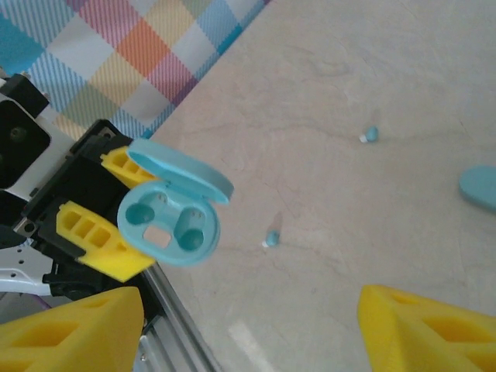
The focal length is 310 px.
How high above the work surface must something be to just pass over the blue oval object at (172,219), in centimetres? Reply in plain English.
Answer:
Measured up from the work surface, the highest point of the blue oval object at (172,219) is at 31.3 centimetres.
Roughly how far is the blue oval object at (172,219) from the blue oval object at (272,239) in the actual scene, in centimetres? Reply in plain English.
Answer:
The straight-line distance between the blue oval object at (172,219) and the blue oval object at (272,239) is 28.6 centimetres.
